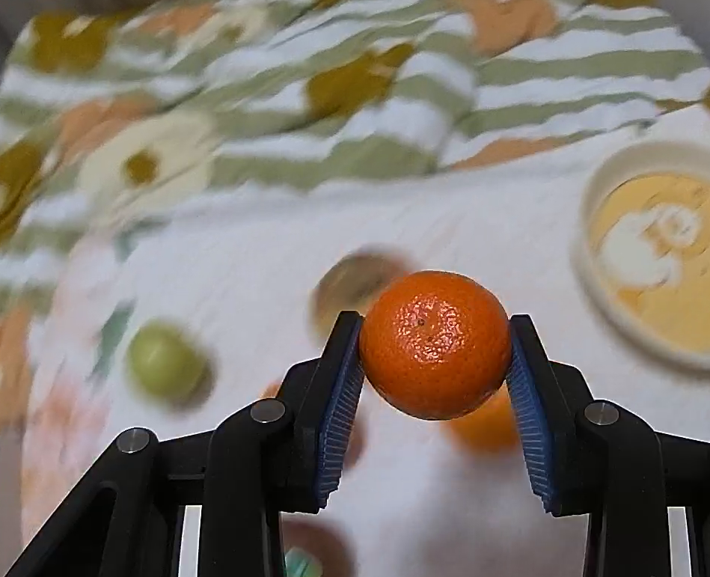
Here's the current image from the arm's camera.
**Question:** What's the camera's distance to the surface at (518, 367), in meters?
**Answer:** approx. 0.099m

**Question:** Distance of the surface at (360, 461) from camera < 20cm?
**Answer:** no

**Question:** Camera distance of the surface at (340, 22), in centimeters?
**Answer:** approx. 83.5cm

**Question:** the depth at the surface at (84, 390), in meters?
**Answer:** approx. 0.322m

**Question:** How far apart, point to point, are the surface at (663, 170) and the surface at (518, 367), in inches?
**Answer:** approx. 12.4in

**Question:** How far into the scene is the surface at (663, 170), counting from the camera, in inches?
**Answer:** approx. 12.0in

